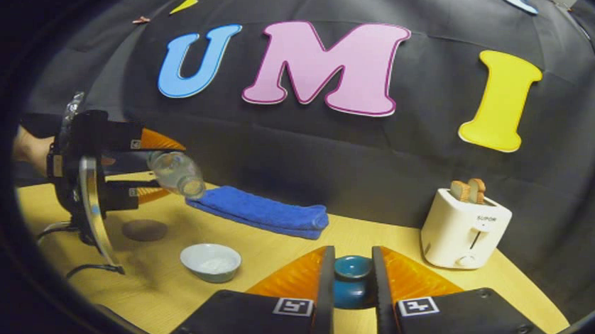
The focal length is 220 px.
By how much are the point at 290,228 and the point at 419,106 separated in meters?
0.402

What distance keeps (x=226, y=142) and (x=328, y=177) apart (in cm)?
31.9

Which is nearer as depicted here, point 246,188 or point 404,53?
point 404,53

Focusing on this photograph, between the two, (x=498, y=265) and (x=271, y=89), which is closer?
(x=498, y=265)

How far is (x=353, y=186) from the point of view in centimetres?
50.0

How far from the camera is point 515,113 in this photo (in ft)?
0.906

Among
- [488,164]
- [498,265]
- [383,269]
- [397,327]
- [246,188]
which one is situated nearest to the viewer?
[397,327]

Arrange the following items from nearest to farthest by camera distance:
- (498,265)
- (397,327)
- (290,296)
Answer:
(397,327)
(290,296)
(498,265)

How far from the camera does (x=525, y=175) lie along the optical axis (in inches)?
11.68

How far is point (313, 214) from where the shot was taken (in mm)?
494

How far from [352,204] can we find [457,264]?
1.000 feet

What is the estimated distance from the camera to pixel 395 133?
1.394 ft

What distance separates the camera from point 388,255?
0.115 metres

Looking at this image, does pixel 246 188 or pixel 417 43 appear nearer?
pixel 417 43

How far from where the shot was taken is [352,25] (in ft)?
1.259

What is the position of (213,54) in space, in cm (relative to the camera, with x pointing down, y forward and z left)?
(-38.8, 52.3, 29.3)

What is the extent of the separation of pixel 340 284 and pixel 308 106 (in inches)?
17.41

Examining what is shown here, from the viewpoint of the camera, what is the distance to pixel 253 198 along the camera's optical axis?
1.878 feet

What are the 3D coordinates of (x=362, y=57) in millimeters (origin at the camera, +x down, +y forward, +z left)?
(-280, 399, -125)

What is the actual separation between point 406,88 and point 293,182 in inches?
14.72

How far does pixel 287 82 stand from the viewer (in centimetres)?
47.9

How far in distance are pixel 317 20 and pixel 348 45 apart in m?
0.127

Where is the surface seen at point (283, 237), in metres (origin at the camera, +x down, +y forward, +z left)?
(0.160, 0.414, 0.034)
